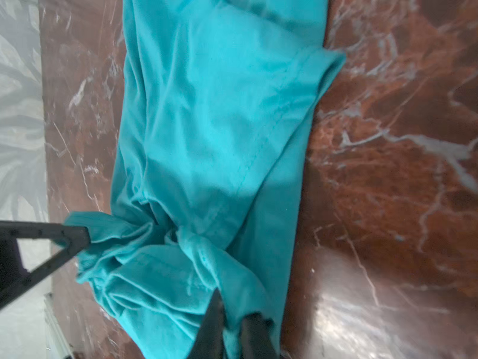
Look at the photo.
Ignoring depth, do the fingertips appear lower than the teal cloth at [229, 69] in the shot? Yes.
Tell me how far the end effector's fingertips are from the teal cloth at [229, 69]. I'd put it at 12.0 centimetres.
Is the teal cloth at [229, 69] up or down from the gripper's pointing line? It's up.
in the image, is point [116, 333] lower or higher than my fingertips Point [116, 333] is lower in the image.
